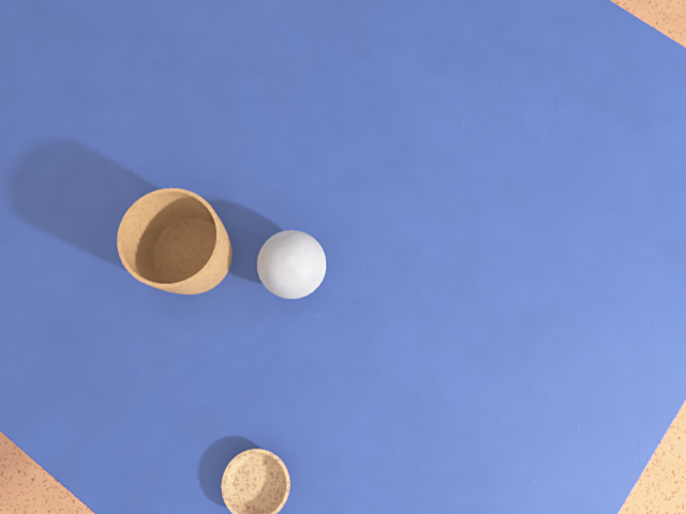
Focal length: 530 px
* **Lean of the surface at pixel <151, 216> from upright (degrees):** 3
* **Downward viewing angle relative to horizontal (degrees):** 78
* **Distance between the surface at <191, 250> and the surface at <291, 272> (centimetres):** 13
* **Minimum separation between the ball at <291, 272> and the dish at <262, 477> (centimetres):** 14
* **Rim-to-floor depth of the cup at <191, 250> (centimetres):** 7
